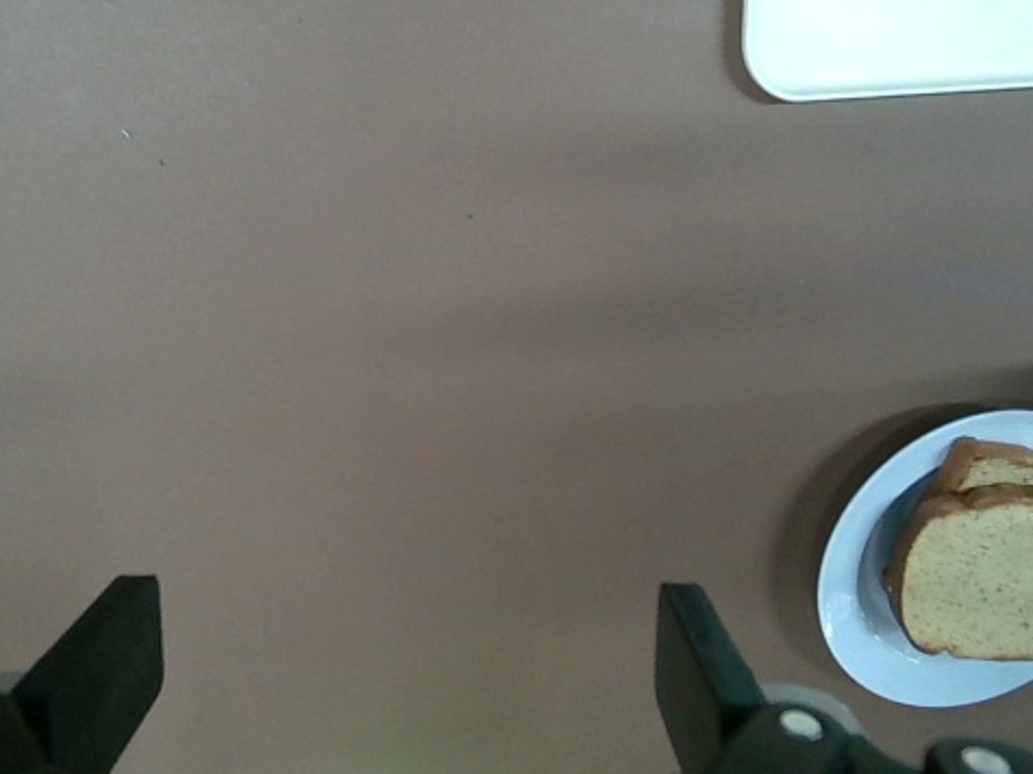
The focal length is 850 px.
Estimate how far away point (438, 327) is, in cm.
49.5
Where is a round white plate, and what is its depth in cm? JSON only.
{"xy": [864, 638], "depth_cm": 55.9}
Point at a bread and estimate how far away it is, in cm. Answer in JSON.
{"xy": [1010, 572], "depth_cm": 51.2}
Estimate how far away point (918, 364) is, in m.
0.539
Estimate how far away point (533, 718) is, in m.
0.579
